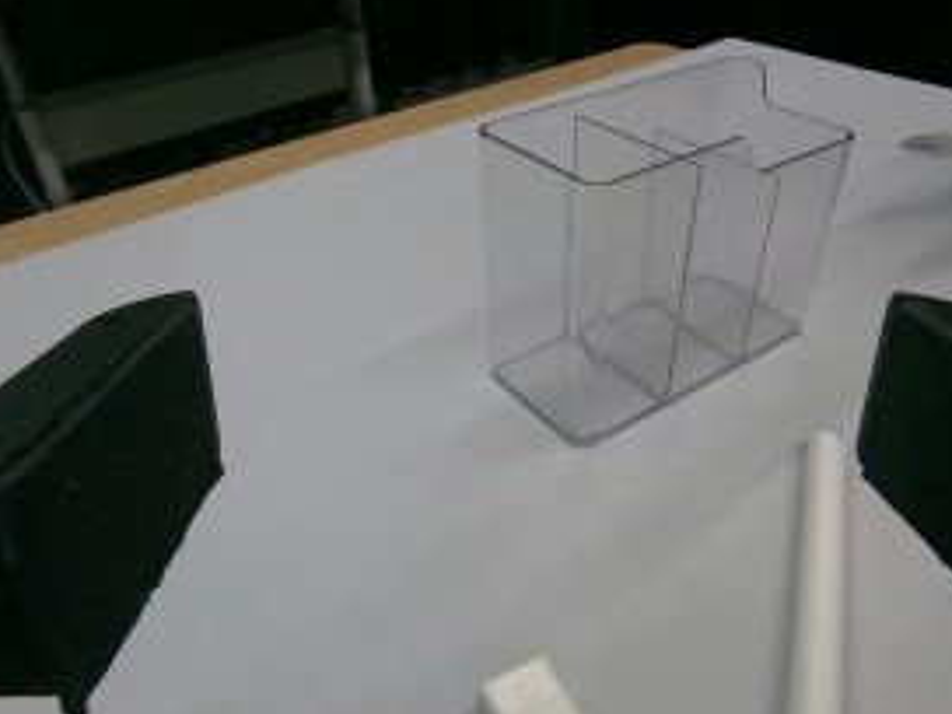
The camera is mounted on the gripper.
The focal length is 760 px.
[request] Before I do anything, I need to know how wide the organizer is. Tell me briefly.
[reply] 135 mm or so.
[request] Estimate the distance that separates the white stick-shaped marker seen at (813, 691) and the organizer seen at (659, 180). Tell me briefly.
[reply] The distance is about 144 mm.
